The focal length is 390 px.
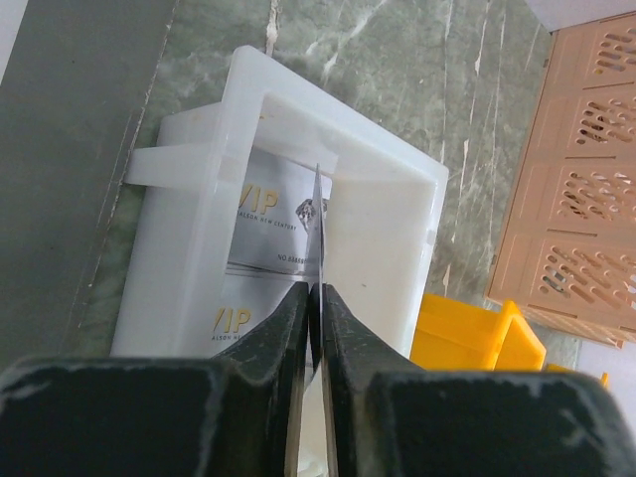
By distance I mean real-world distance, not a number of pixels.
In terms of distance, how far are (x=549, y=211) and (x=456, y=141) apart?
5.57 inches

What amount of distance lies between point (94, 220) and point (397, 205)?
5.46 inches

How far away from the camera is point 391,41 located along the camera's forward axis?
10.54 inches

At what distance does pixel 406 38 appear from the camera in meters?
0.279

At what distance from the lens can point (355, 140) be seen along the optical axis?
15.4 cm

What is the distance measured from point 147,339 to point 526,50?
1.516 ft

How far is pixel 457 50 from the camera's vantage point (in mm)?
325

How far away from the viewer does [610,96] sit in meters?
0.390

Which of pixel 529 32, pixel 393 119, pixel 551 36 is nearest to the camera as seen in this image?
pixel 393 119

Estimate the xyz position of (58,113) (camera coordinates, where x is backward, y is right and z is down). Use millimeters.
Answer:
(-143, -96, -47)

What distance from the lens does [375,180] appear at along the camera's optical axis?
20.6cm

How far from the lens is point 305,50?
0.725 feet

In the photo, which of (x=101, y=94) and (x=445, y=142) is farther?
(x=445, y=142)

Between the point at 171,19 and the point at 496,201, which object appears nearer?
the point at 171,19

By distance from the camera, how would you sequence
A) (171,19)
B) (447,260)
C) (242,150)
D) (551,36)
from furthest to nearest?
1. (551,36)
2. (447,260)
3. (171,19)
4. (242,150)

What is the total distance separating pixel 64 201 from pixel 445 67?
0.293m

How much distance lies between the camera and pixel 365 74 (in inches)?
10.05

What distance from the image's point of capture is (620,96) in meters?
0.384

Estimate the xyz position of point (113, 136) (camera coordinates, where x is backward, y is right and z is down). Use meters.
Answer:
(-0.158, -0.083, -0.043)

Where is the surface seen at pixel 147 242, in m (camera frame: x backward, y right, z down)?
(-0.156, -0.068, 0.001)

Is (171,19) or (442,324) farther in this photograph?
(442,324)

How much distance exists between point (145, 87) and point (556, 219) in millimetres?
394

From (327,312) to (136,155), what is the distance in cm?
10.9
